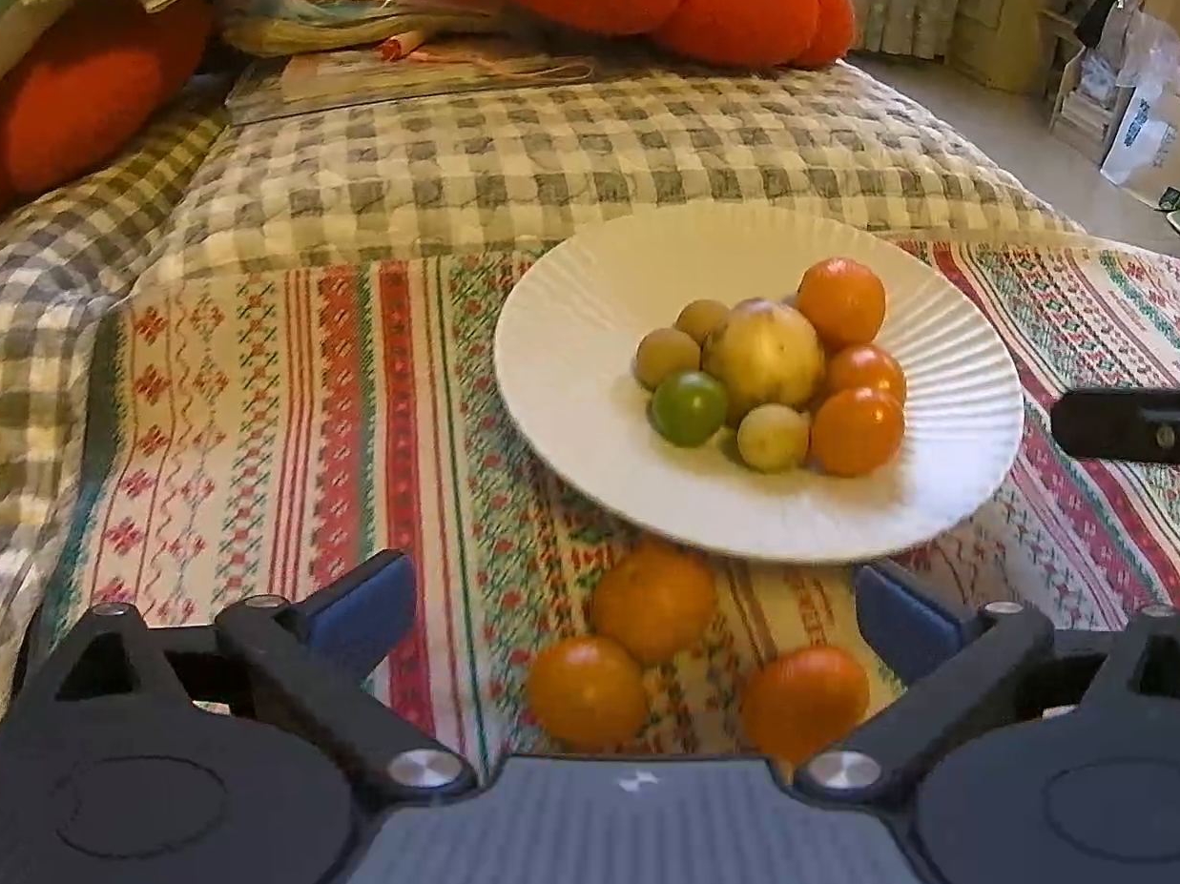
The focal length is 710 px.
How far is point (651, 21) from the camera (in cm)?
41.2
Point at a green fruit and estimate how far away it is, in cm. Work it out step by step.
Position in the image: (686, 402)
Endpoints: (661, 435), (715, 381)
Size in the image = √((715 − 661)² + (435 − 381)²) = 76 px
Real size ≈ 2.9 cm
Distance = focal length × real size ÷ size in the image = 710 × 2.9 ÷ 76 = 27.1 cm
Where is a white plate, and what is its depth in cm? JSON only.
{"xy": [574, 320], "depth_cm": 30.1}
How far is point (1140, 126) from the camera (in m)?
1.36
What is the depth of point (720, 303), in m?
0.31
